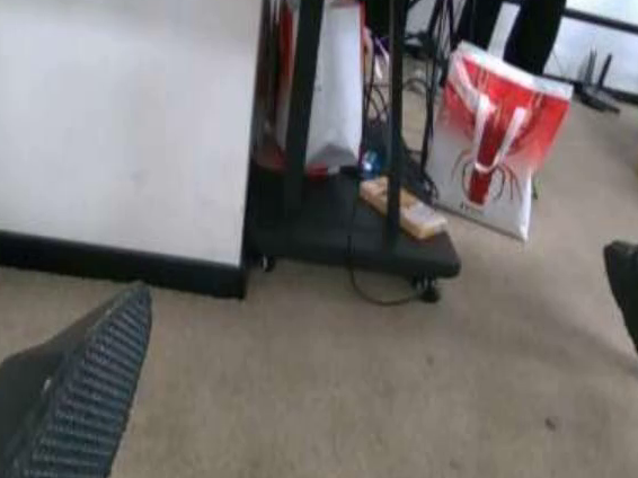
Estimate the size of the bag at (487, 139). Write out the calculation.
Actual size ~ 26.7 cm
Opposite edges: (435, 123), (544, 157)
Size in pixels = sqrt((544 - 435)**2 + (157 - 123)**2) = 114 px
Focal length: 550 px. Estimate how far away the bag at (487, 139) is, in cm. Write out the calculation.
Depth = focal length * actual size / size in pixels = 550 * 26.7 / 114 = 128.8 cm
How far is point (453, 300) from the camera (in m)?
1.086
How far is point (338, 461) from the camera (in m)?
0.720
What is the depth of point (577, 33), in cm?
287.8
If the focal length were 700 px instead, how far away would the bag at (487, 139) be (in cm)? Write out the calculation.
Depth = focal length * actual size / size in pixels = 700 * 26.7 / 114 = 163.9 cm
